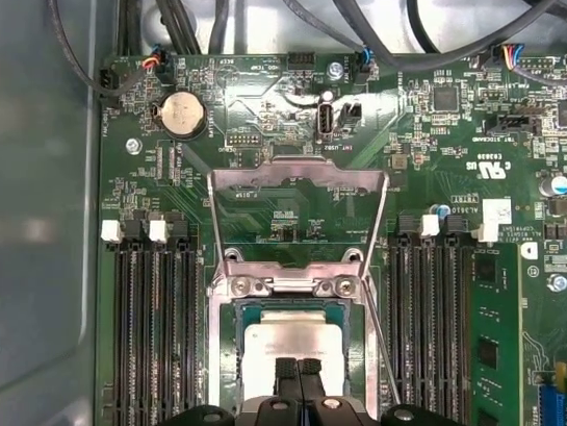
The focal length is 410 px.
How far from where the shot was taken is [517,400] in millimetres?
153

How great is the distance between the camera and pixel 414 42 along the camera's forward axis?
0.208 metres

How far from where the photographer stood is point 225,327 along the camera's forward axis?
7.25 inches

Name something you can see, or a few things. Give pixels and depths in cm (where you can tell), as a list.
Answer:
- cpu cover [299, 177]
- coin battery [181, 115]: 18.7 cm

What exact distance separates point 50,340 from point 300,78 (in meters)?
0.153

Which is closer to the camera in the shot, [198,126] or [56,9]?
[56,9]

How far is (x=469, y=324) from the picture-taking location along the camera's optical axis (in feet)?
0.591

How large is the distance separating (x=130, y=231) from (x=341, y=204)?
94 mm

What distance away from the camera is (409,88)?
19.5 centimetres

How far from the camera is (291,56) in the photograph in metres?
0.194

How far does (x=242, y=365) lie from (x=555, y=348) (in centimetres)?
14.1

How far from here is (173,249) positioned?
18.5cm

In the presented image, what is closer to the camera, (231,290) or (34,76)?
(34,76)

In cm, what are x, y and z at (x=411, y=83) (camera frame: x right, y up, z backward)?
(6.0, 6.1, -19.5)

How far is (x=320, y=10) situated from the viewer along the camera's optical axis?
0.211 m

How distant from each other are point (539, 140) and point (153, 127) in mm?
180

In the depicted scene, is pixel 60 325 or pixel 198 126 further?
pixel 198 126

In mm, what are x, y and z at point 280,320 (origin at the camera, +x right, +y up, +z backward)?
(-1, -47, -180)
